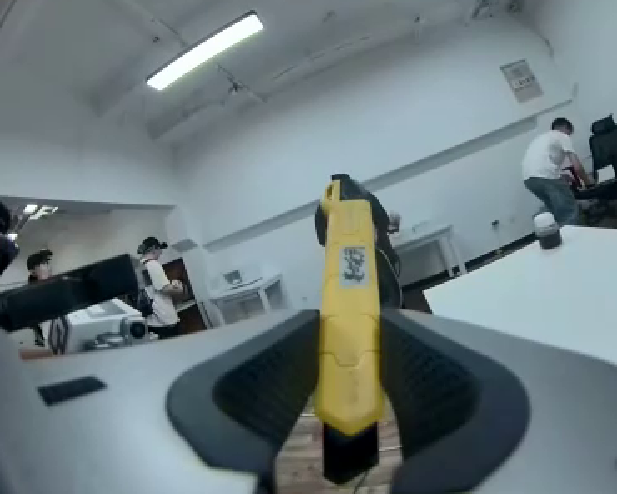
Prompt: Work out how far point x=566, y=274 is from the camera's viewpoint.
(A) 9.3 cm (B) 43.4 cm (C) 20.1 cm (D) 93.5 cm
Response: (B)

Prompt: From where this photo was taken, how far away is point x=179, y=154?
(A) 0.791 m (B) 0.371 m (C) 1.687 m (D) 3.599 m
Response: (D)

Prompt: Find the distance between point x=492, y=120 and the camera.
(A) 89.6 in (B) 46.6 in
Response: (A)

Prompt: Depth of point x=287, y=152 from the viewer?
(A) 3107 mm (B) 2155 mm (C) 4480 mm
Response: (A)

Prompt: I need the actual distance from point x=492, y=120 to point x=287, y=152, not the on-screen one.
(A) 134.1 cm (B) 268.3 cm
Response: (B)

